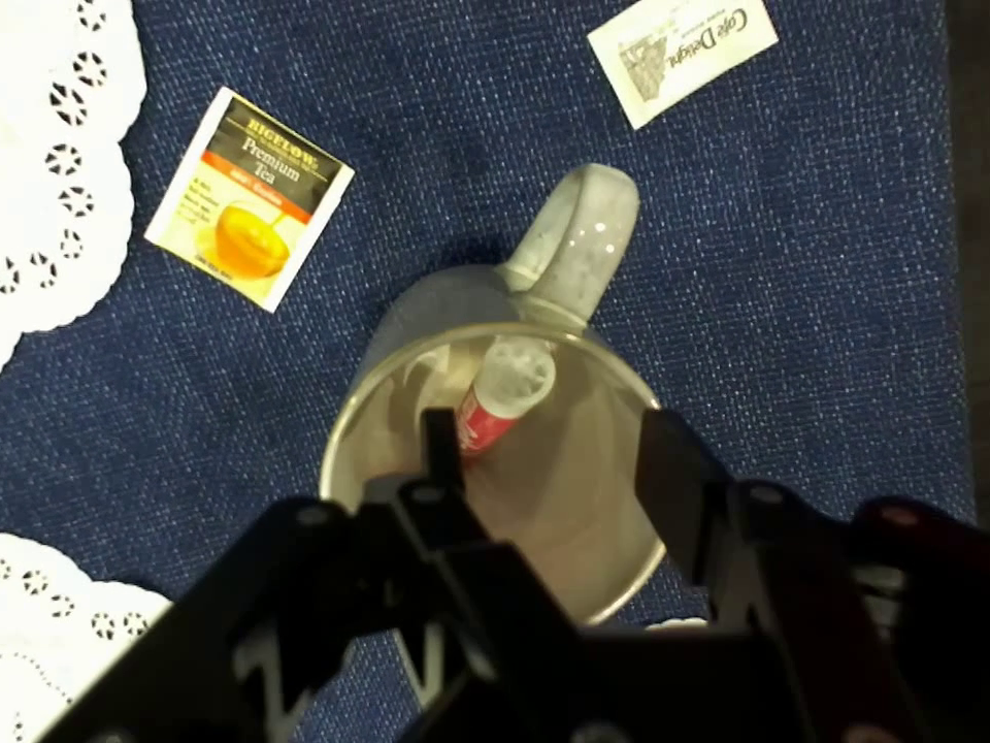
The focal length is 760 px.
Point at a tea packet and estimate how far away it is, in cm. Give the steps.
Pixel: (249, 201)
Edge pixels: (204, 271), (290, 129)
Span in the image = sqrt((290 - 204)^2 + (271 - 129)^2) = 166 px
True span: about 6.2 cm
Depth = focal length * true span / span in the image = 760 * 6.2 / 166 = 28.4 cm
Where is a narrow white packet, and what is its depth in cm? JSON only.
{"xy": [682, 57], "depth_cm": 26.9}
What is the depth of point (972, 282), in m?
1.00
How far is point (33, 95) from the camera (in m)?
0.27
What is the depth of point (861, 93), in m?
0.27
